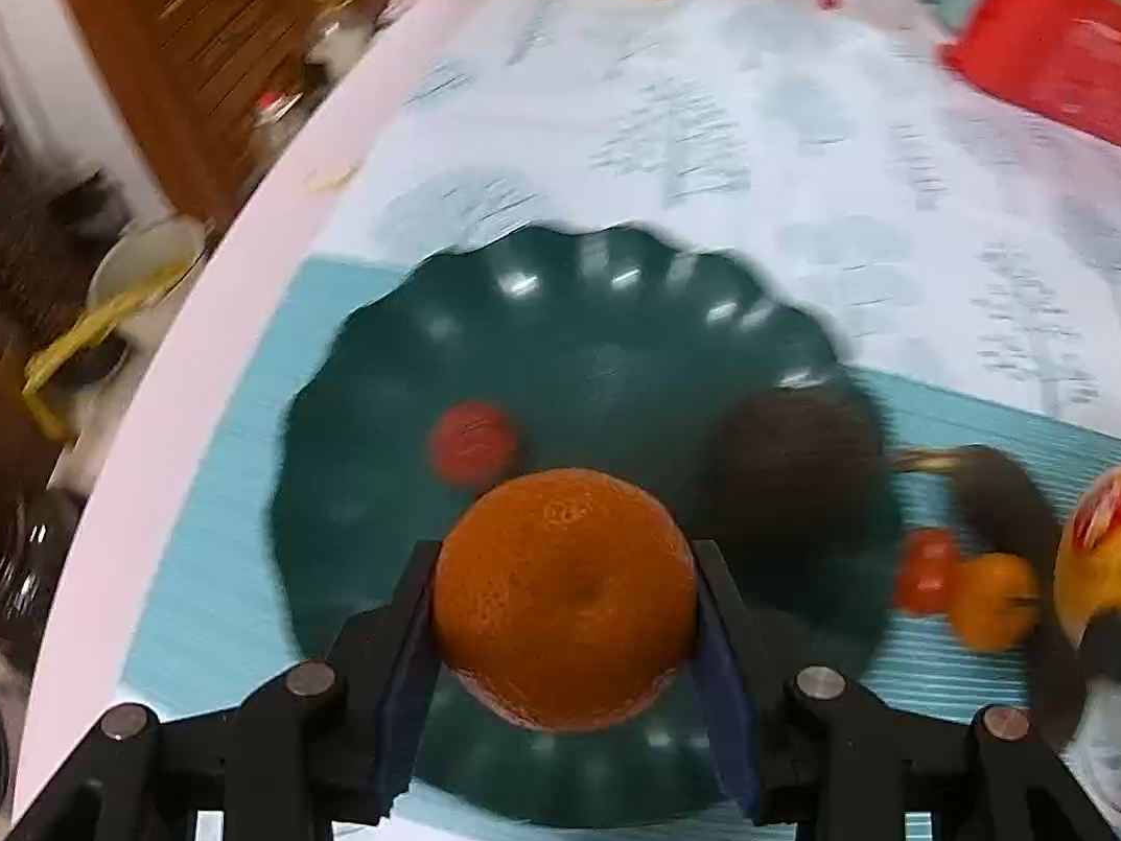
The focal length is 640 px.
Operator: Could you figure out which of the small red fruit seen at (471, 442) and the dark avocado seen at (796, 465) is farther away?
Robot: the small red fruit
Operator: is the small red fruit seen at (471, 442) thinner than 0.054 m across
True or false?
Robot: true
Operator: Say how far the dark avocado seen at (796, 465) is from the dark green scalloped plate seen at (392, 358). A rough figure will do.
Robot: 0.16 m
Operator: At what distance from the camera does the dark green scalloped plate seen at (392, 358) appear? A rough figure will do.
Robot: 0.26 m
